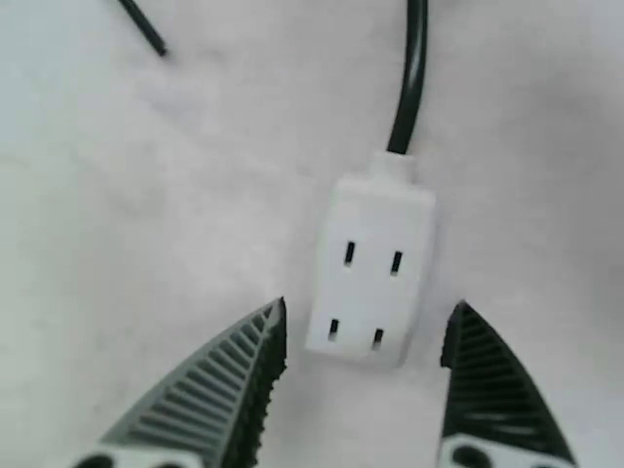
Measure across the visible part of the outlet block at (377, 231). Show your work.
Physical span ≈ 5.7 cm
Opposite edges: (349, 358), (395, 154)
Span in pixels = sqrt((395 - 349)^2 + (358 - 154)^2) = 209 px
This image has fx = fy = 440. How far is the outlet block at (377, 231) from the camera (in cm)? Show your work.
Depth = focal length * physical span / span in pixels = 440 * 5.7 / 209 = 12.0 cm
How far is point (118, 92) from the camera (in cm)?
13.0
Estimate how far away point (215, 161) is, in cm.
13.2
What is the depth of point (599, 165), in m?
0.119
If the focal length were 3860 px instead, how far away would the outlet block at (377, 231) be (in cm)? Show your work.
Depth = focal length * physical span / span in pixels = 3860 * 5.7 / 209 = 105.3 cm
